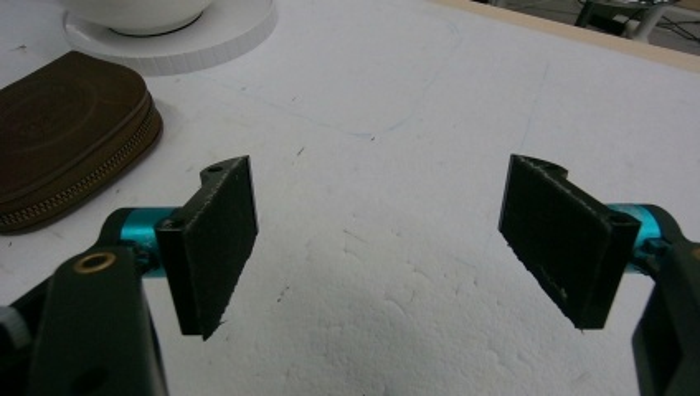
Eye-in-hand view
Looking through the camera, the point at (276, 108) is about 236 mm away.
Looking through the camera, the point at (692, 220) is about 185 mm away.
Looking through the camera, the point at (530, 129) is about 227 mm away.
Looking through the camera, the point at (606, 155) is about 213 mm away.
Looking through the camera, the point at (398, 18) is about 316 mm away.
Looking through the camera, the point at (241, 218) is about 101 mm away.
